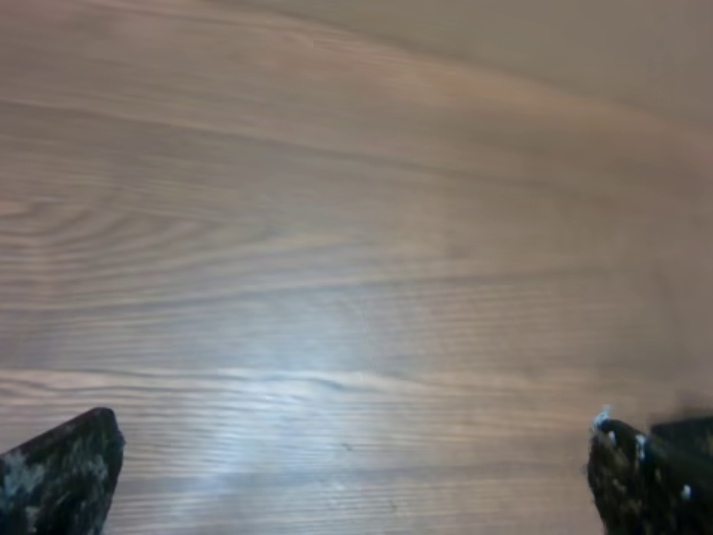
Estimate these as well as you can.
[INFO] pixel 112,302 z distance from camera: 34.9 centimetres.
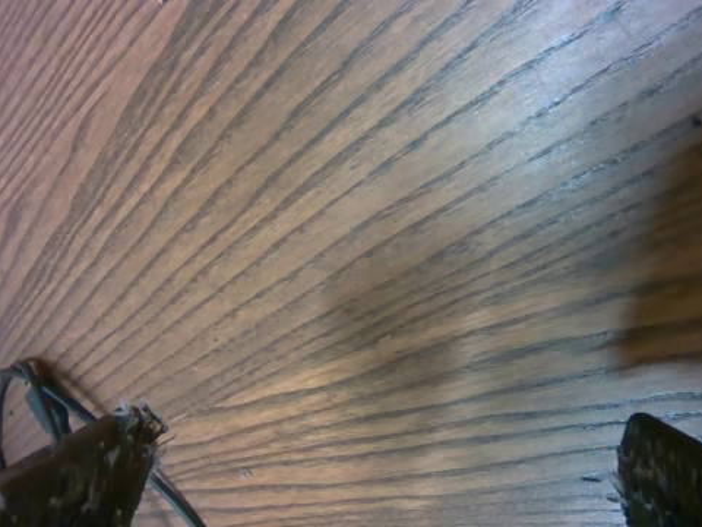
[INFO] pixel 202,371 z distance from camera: 19.0 centimetres.
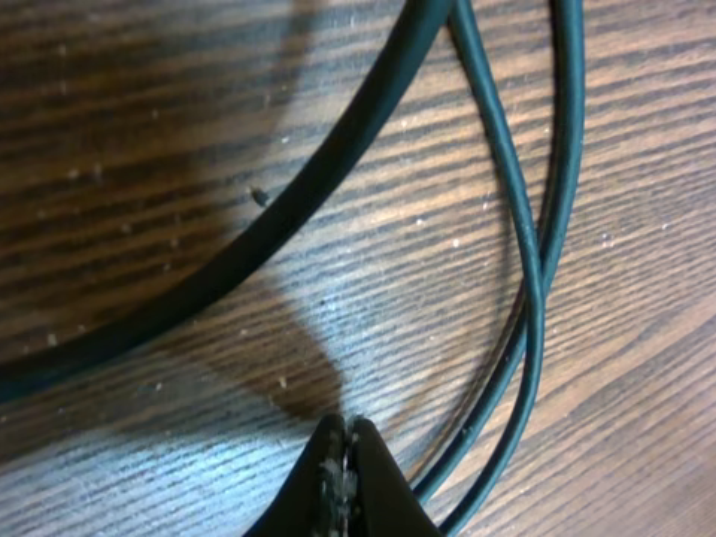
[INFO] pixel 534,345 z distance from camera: 11.2 centimetres.
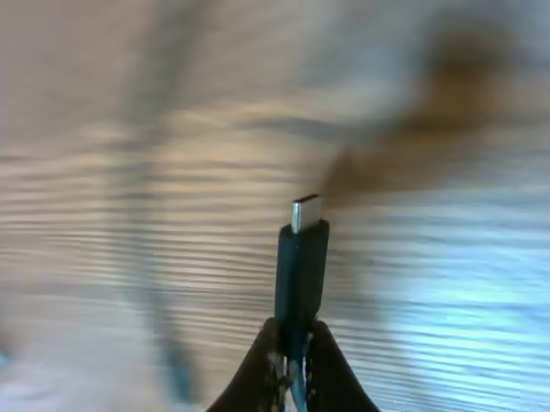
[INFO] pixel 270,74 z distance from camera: 11.2 centimetres.
